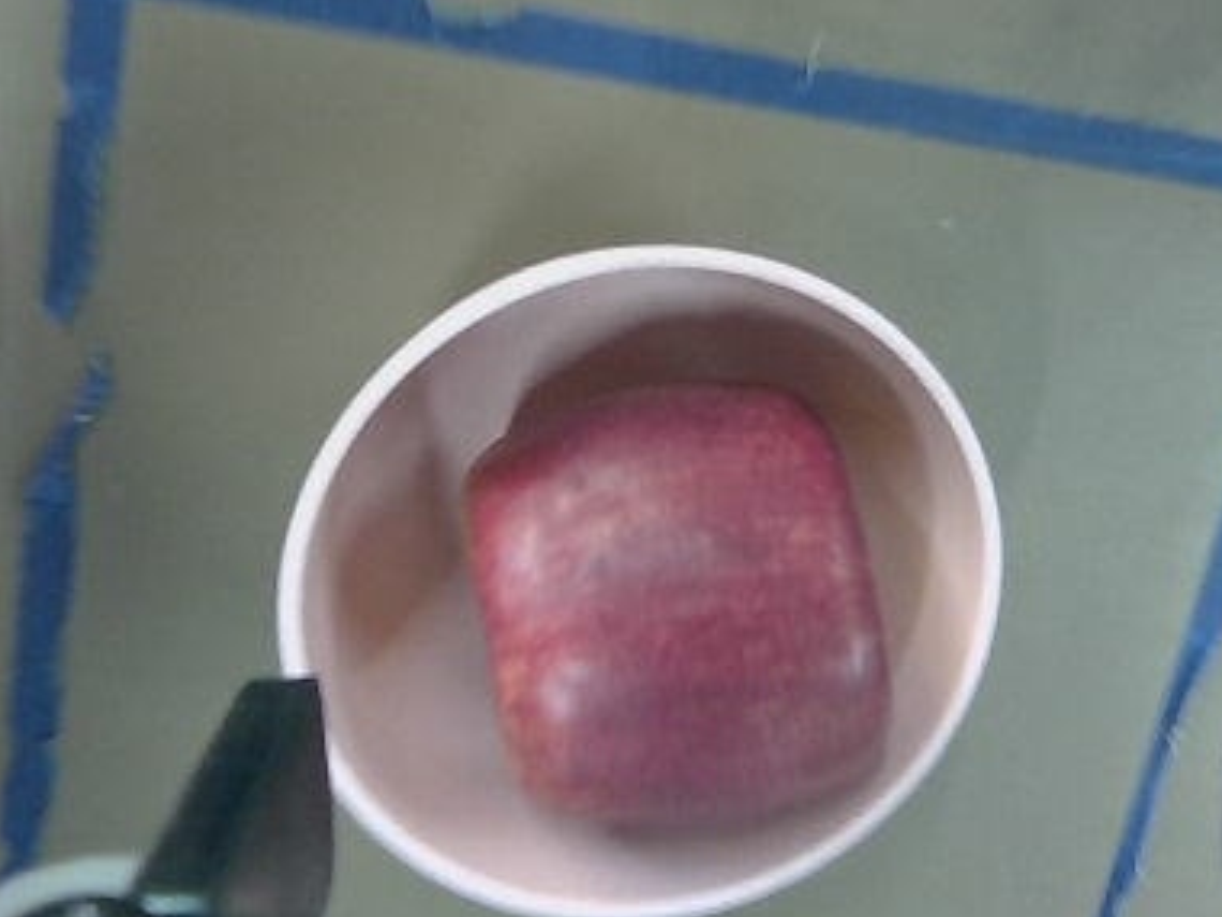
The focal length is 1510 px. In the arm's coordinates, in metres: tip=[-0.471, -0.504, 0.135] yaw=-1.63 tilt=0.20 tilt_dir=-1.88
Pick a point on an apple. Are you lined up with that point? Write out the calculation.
Apple: pixel (664, 532)
Where the gripper would land: (654, 479)
Offset right in the picture: about 0.000 m
Offset up in the picture: about -0.007 m
Picture right, in the arm's axes = (cos(yaw), sin(yaw)) = (cos(-1.63), sin(-1.63)) = (-0.059, -0.998)
Picture up, in the arm's axes = (-sin(yaw), cos(yaw)) = (0.998, -0.059)
Move = offset right * picture right + offset up * picture up = 0.000 * (-0.059, -0.998) + (-0.007) * (0.998, -0.059) = (-0.007, 0.000) m
Target = tip + move = (-0.471, -0.504) + (-0.007, 0.000) = (-0.478, -0.504) m
Distance to move = sqrt((-0.007)^2 + 0.000^2) = 0.007 m
Lined up (within 0.02 m)? 0.007 < 0.02, so yes
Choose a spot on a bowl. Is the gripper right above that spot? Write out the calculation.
Bowl: pixel (377, 616)
Where the gripper would land: (654, 479)
Offset right in the picture: about -0.044 m
Offset up in the picture: about -0.033 m
Picture right, in the arm's axes = (cos(yaw), sin(yaw)) = (cos(-1.63), sin(-1.63)) = (-0.059, -0.998)
Picture up, in the arm's axes = (-sin(yaw), cos(yaw)) = (0.998, -0.059)
Move = offset right * picture right + offset up * picture up = -0.044 * (-0.059, -0.998) + (-0.033) * (0.998, -0.059) = (-0.030, 0.046) m
Target = tip + move = (-0.471, -0.504) + (-0.030, 0.046) = (-0.501, -0.458) m
Distance to move = sqrt((-0.030)^2 + 0.046^2) = 0.055 m
Lined up (within 0.02 m)? 0.055 >= 0.02, so no
